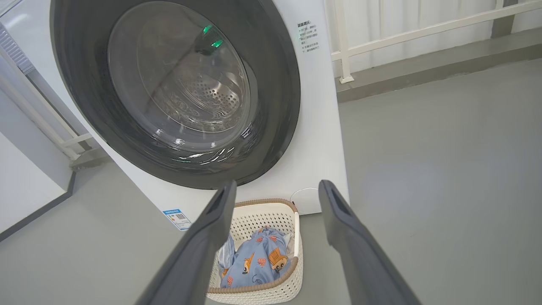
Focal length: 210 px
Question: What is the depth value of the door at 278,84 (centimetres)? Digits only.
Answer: 34.7

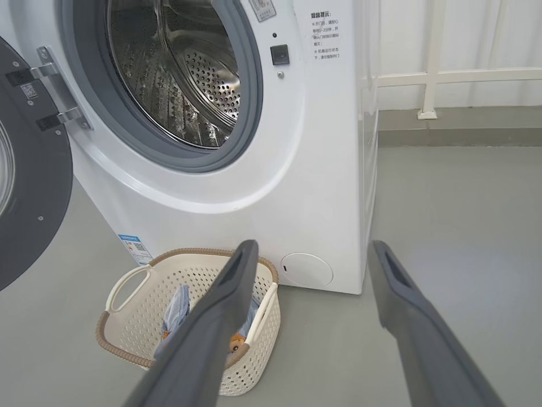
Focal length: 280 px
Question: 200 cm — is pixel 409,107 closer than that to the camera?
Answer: yep

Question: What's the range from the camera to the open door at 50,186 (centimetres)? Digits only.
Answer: 48.8

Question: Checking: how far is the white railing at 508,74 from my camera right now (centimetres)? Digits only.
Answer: 83.2

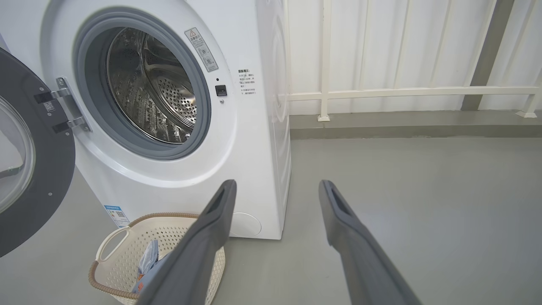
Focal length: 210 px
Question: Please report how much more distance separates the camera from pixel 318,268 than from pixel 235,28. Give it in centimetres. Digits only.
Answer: 18.7

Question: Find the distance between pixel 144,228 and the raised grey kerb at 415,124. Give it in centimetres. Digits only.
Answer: 122.7

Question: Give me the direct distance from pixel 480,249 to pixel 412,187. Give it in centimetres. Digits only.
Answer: 26.2

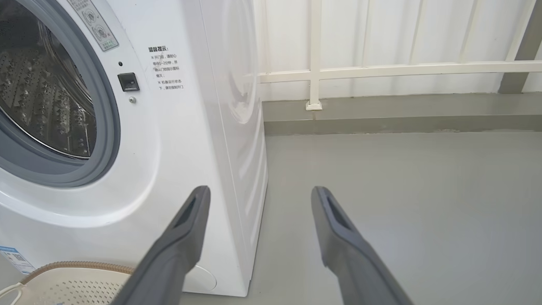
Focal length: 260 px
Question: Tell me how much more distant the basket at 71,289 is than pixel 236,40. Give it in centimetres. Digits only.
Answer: 6.7

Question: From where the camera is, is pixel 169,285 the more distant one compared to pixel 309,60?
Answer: nope

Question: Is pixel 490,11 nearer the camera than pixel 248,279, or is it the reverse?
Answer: pixel 248,279

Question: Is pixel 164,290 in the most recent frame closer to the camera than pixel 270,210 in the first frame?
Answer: yep

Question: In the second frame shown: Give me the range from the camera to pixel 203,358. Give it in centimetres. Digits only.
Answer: 6.2

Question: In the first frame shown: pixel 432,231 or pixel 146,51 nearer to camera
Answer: pixel 146,51

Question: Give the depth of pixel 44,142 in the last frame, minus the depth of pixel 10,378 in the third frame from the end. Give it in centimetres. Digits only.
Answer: -14.0

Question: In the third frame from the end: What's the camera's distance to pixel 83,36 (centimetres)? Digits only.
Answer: 43.8

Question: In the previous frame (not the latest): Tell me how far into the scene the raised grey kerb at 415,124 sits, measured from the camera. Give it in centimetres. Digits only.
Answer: 104.4

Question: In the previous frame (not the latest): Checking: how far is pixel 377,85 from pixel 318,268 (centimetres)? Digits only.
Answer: 98.7

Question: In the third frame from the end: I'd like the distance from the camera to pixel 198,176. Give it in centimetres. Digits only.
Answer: 51.2

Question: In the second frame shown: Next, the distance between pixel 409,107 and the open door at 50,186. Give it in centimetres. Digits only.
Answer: 114.0

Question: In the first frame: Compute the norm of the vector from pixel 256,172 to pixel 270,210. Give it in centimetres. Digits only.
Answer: 15.1

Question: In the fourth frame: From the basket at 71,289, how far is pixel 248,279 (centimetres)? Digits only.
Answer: 35.6

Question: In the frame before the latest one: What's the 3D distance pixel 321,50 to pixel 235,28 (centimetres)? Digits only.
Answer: 86.4

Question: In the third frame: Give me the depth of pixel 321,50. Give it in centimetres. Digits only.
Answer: 108.1

